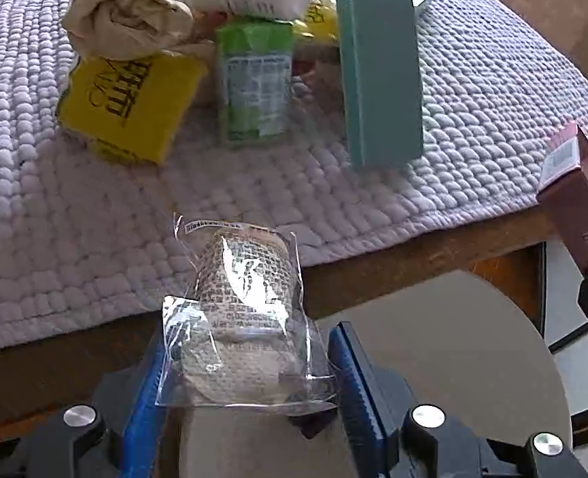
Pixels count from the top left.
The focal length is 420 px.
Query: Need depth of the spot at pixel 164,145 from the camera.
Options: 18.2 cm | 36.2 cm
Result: 18.2 cm
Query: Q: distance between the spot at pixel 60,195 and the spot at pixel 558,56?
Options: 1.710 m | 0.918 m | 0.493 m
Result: 0.493 m
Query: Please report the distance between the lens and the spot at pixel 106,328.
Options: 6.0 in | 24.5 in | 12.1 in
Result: 6.0 in
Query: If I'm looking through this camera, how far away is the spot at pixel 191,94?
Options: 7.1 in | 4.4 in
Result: 7.1 in
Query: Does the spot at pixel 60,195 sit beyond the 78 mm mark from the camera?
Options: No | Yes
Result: Yes
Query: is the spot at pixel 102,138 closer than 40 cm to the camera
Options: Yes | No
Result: Yes
